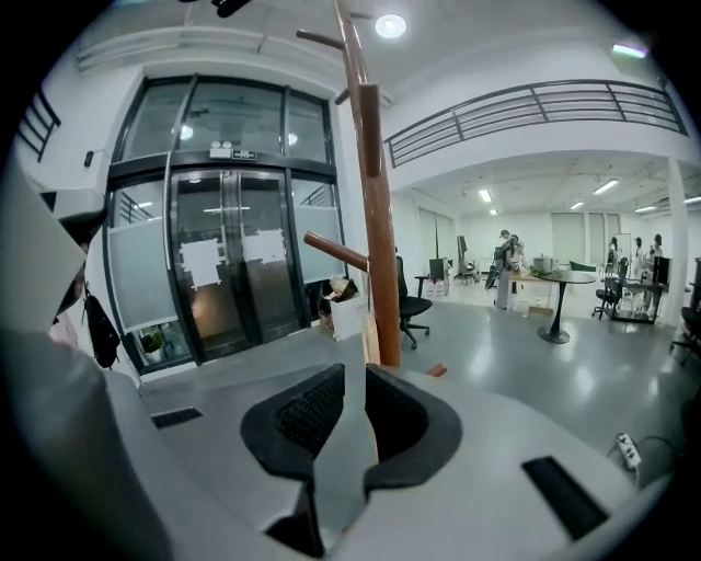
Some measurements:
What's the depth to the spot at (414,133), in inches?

Maybe 112.2 inches.

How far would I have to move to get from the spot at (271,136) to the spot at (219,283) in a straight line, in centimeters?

Roughly 257.8 centimeters in a straight line.

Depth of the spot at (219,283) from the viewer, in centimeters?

I'd estimate 191.0 centimeters.

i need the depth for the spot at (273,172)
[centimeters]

Somewhere near 221.1 centimeters.

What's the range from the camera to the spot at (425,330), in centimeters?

It's roughly 238.3 centimeters from the lens.

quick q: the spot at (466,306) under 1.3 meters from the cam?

no

